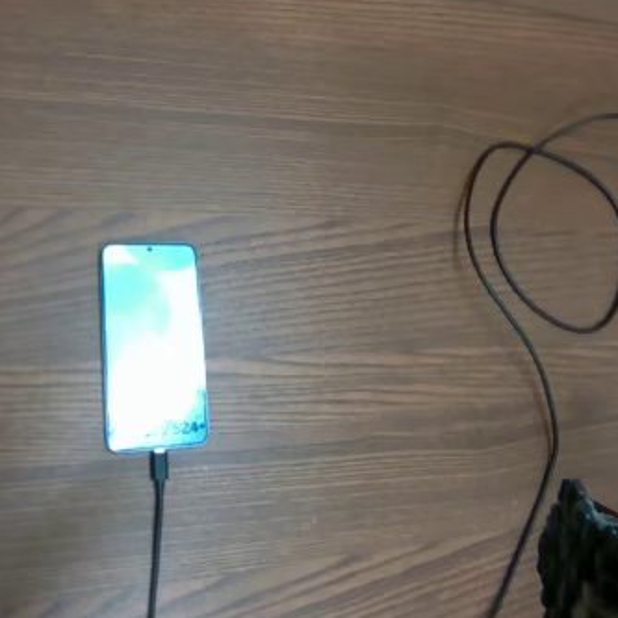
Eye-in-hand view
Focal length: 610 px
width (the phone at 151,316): 7.5 centimetres
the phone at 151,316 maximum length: 15.6 centimetres
